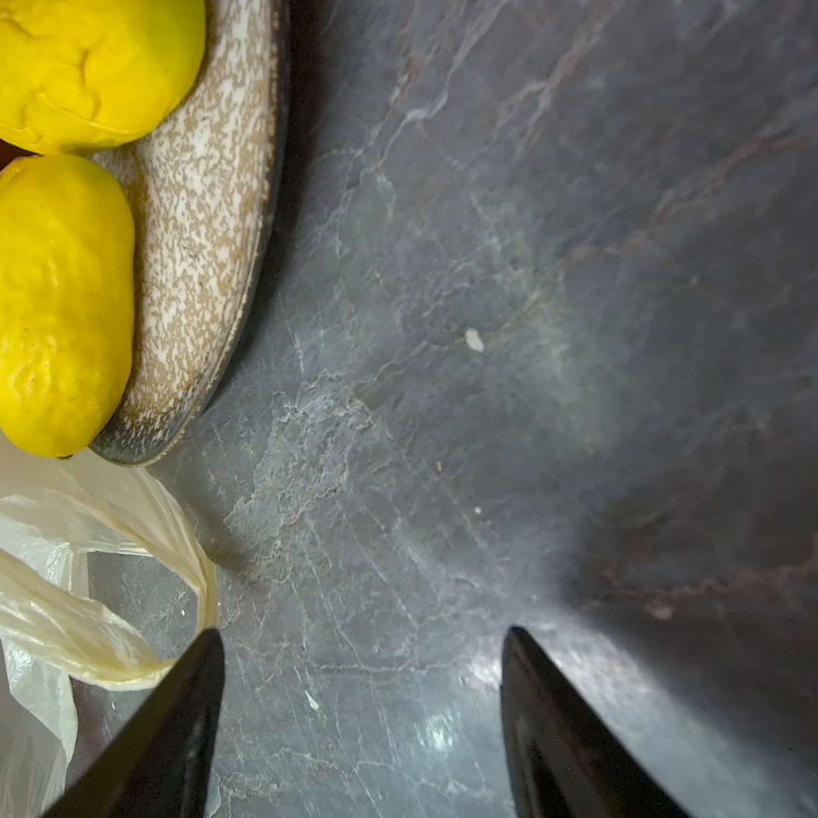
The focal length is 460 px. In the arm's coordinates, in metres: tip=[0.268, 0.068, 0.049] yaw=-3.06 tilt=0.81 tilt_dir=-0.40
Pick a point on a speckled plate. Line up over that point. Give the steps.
Speckled plate: at (197, 211)
Where the gripper would land: (454, 591)
Error right in the picture ≈ -0.100 m
Error up in the picture ≈ 0.104 m
Picture right, in the arm's axes = (cos(yaw), sin(yaw)) = (cos(-3.06), sin(-3.06)) = (-0.997, -0.082)
Picture up, in the arm's axes = (-sin(yaw), cos(yaw)) = (0.082, -0.997)
Move = error right × picture right + error up × picture up = -0.100 × (-0.997, -0.082) + 0.104 × (0.082, -0.997) = (0.108, -0.095) m
New position = tip + move = (0.268, 0.068) + (0.108, -0.095) = (0.376, -0.027) m
Length of the move = √(0.108² + (-0.095)²) = 0.144 m
Lined up already (within 0.02 m)? 0.144 ≥ 0.02, so no
